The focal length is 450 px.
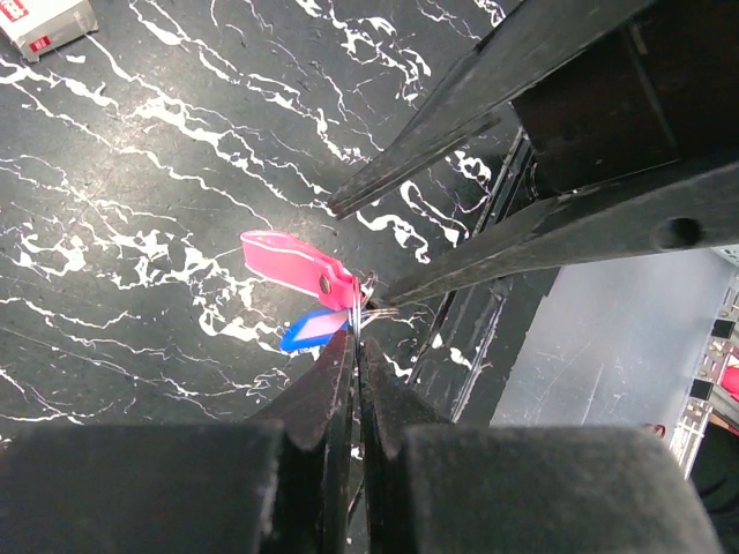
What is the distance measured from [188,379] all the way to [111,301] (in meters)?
0.086

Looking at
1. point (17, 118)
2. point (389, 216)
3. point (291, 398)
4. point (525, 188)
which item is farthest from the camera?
point (525, 188)

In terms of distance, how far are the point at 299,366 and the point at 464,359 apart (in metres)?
0.190

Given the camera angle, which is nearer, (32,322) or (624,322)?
(32,322)

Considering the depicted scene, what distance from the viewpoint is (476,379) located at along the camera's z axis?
507mm

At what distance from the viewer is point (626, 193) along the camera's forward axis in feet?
0.348

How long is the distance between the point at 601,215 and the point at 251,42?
0.351 metres

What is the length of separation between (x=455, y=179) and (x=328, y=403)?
42.2 centimetres

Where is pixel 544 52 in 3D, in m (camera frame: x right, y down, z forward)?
(0.041, -0.051, 0.101)

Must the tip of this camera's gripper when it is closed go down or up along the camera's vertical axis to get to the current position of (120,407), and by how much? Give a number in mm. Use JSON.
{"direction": "down", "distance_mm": 80}

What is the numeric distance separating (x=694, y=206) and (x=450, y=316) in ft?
1.282

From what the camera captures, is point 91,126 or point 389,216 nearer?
point 91,126

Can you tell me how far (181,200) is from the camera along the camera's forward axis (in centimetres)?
35.6

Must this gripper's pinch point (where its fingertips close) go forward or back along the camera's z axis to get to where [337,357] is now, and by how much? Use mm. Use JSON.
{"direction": "back", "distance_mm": 37}

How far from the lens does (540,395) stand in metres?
0.558

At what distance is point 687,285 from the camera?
685 mm

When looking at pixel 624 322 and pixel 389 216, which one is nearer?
pixel 389 216

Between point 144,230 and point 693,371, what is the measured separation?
2.645 feet

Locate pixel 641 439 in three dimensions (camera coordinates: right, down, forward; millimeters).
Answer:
(21, 12, 33)

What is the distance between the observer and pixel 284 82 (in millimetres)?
385

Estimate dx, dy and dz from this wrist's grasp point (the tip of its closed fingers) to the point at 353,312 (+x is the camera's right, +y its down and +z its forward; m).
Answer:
(-0.001, -0.008, 0.006)

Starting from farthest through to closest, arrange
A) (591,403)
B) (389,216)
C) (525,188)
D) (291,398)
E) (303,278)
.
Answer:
(591,403) → (525,188) → (389,216) → (303,278) → (291,398)

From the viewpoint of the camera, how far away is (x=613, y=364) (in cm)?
61.9

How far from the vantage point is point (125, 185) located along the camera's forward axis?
33.8 centimetres

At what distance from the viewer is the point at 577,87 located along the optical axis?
0.106m

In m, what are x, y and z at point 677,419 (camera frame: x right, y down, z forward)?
(0.496, 0.219, 0.702)

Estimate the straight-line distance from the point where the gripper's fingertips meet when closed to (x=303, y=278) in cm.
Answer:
3.7
